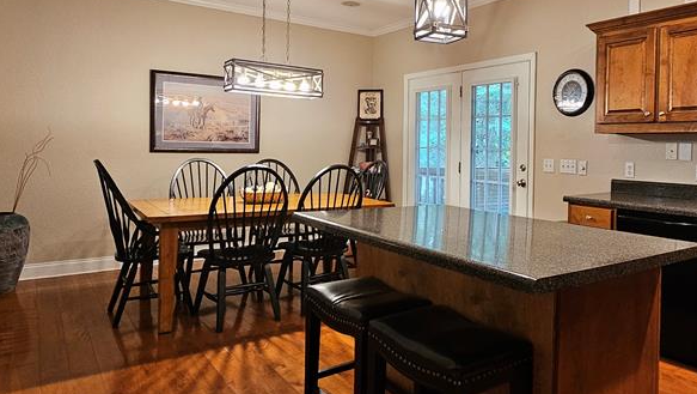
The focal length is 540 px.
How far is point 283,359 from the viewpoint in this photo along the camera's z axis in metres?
3.14

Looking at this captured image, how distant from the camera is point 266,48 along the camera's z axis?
5700mm

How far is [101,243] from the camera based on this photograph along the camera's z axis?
204 inches

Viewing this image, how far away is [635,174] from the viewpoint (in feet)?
11.6

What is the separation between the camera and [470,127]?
501cm

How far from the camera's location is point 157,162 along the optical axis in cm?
533

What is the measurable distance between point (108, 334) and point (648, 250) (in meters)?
3.19

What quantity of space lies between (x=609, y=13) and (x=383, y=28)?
3008 mm

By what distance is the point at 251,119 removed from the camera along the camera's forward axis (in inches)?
225

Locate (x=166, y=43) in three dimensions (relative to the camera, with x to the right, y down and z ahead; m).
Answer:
(-1.68, -1.46, 5.25)

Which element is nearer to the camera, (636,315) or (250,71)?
(636,315)

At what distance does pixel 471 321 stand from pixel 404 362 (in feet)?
0.93

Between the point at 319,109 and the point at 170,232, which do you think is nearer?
the point at 170,232

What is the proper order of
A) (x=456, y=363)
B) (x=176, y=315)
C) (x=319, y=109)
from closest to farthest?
(x=456, y=363) → (x=176, y=315) → (x=319, y=109)

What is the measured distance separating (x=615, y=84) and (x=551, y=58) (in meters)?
0.86

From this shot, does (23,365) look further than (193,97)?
No

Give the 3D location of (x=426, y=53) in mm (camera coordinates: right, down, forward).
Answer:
(838, -1521, 5524)

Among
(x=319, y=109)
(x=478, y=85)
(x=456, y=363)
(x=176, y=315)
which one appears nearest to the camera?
(x=456, y=363)

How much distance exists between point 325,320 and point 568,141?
2.83 metres

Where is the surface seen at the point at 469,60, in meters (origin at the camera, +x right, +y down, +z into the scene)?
(1.17, -1.31, 4.96)

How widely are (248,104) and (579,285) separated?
4.79 meters

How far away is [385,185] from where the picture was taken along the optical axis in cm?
623

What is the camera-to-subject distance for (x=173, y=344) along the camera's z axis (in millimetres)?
3415
